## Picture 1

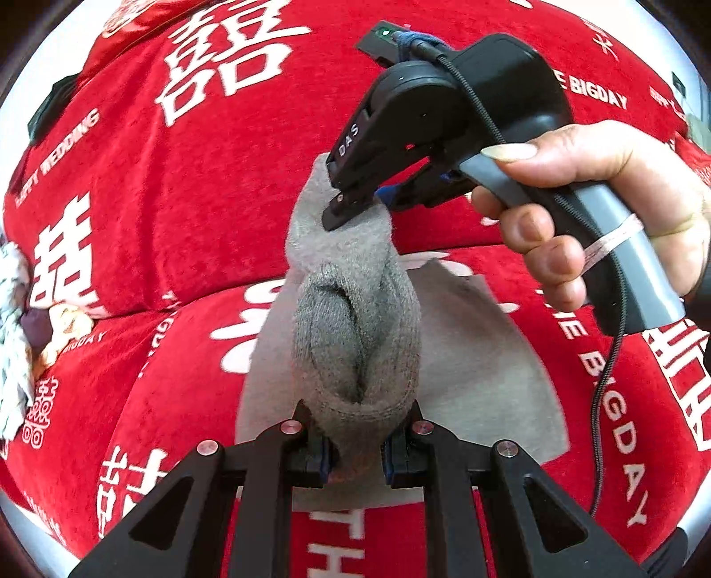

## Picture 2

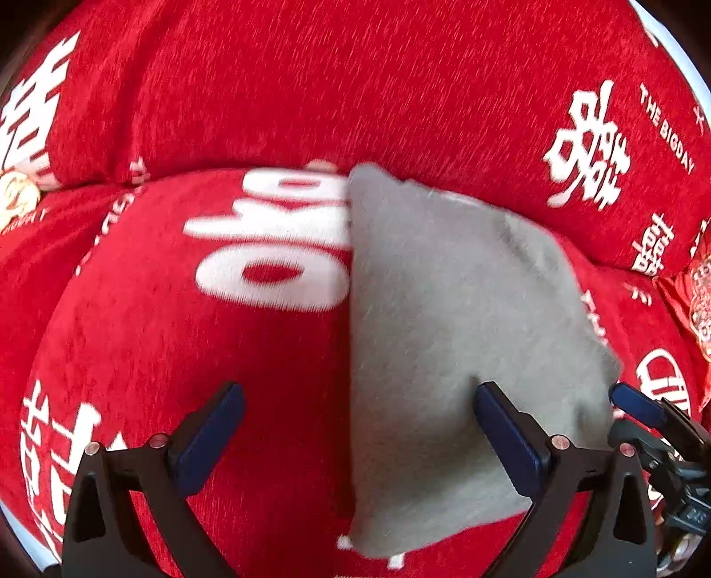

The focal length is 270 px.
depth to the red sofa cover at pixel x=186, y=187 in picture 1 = 31.7 centimetres
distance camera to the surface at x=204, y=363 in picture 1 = 30.9 centimetres
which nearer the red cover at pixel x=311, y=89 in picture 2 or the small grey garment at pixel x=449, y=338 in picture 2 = The small grey garment
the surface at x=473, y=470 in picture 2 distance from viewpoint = 9.8 centimetres
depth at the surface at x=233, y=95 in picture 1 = 26.5 centimetres
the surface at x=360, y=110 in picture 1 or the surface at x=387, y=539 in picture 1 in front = The surface at x=360, y=110 in picture 1
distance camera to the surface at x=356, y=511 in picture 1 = 16.0 centimetres
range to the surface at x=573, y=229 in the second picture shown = 32.4 centimetres
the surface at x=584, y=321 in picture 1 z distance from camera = 25.8 centimetres
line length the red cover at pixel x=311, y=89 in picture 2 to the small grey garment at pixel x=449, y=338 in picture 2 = 24.3 centimetres
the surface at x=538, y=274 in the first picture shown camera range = 9.5 centimetres
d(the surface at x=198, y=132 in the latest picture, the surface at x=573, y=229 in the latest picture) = 53.3 centimetres
